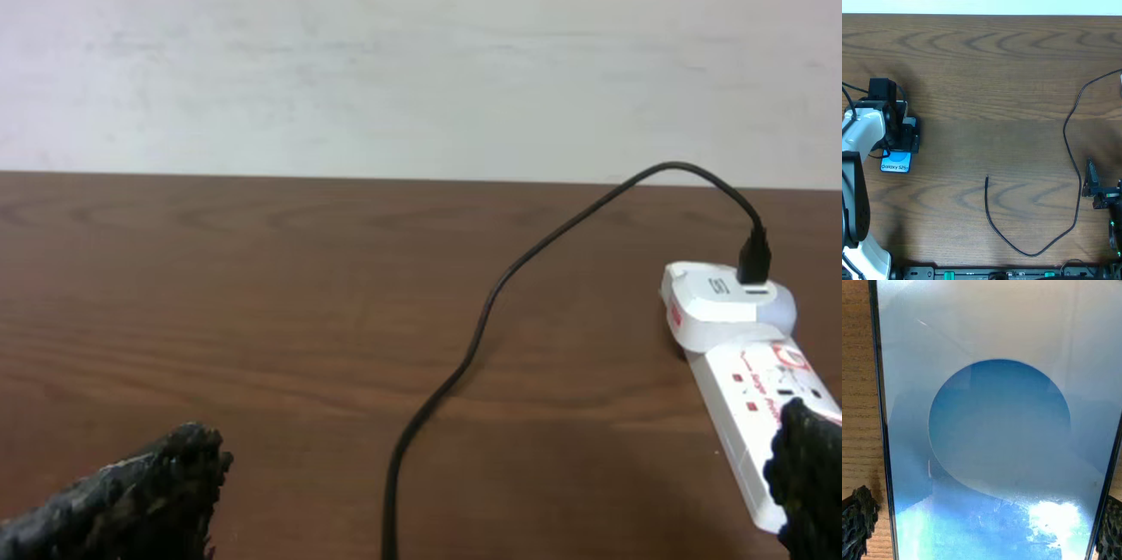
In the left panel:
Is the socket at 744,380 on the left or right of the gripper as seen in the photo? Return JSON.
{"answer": "right"}
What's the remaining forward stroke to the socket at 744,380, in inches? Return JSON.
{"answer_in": 7.3}
